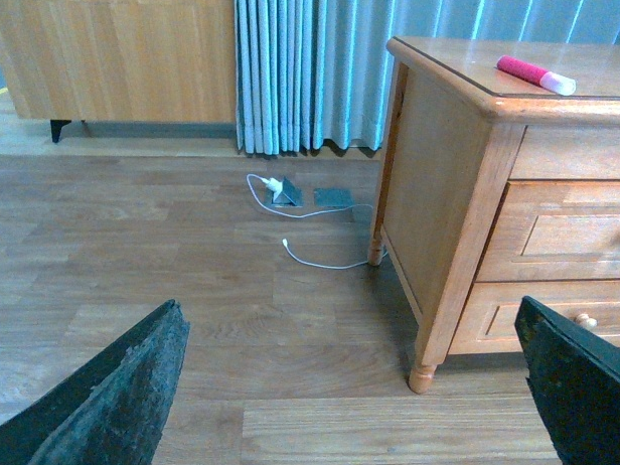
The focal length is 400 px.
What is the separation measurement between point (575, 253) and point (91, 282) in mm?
918

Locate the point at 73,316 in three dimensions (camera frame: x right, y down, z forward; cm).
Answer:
(-48.2, 17.2, 80.9)

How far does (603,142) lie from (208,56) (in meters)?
1.228

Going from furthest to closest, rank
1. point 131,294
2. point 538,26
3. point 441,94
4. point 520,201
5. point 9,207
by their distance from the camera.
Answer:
1. point 538,26
2. point 9,207
3. point 131,294
4. point 441,94
5. point 520,201

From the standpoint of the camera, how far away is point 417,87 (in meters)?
0.642

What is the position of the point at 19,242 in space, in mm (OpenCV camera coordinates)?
(-729, 24, 993)

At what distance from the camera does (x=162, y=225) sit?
1.079 metres

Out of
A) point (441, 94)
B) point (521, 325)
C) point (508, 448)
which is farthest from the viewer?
point (508, 448)

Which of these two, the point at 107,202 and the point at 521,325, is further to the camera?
the point at 107,202

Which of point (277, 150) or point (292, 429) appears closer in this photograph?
point (292, 429)

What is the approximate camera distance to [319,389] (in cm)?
69.0

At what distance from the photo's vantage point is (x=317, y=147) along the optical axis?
4.880 feet

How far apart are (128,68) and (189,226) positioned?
26.67 inches

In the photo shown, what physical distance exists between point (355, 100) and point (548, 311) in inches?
56.49

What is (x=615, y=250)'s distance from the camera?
521 millimetres

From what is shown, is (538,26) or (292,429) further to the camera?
(538,26)

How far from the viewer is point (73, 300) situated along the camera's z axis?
84.6 centimetres

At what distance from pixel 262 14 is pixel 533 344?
130.4cm

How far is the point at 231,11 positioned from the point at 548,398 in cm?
141.9

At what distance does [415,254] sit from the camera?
675mm

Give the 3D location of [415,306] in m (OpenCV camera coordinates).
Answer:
(0.179, 0.126, 0.682)

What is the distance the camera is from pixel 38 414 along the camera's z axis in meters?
0.064

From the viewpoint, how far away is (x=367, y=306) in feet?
2.852
